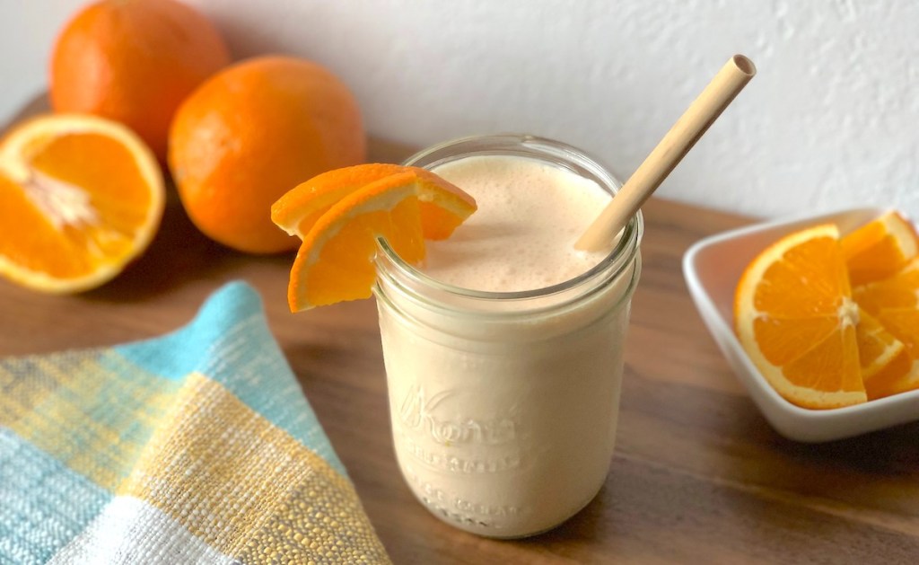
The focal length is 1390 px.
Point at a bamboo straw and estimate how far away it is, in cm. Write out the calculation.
Location: (668, 153)
Edges: (585, 249), (748, 59)
Size in pixels = √((748 − 585)² + (249 − 59)²) = 250 px
Actual size ≈ 7.5 cm
Depth = focal length × actual size ÷ size in pixels = 1390 × 7.5 ÷ 250 = 41.7 cm
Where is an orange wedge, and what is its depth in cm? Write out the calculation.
Location: (352, 180)
Edges: (278, 199), (471, 198)
Size in pixels = √((471 − 278)² + (199 − 198)²) = 193 px
Actual size ≈ 6.1 cm
Depth = focal length × actual size ÷ size in pixels = 1390 × 6.1 ÷ 193 = 43.9 cm
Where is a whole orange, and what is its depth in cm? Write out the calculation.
Location: (260, 145)
Edges: (188, 216), (330, 73)
Size in pixels = √((330 − 188)² + (216 − 73)²) = 202 px
Actual size ≈ 8.6 cm
Depth = focal length × actual size ÷ size in pixels = 1390 × 8.6 ÷ 202 = 59.2 cm
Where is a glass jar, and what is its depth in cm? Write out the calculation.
Location: (506, 375)
Edges: (490, 534), (531, 137)
Size in pixels = √((531 − 490)² + (534 − 137)²) = 399 px
Actual size ≈ 13.2 cm
Depth = focal length × actual size ÷ size in pixels = 1390 × 13.2 ÷ 399 = 46.0 cm
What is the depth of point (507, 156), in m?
0.489
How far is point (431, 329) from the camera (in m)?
0.444
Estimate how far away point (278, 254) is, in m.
0.630
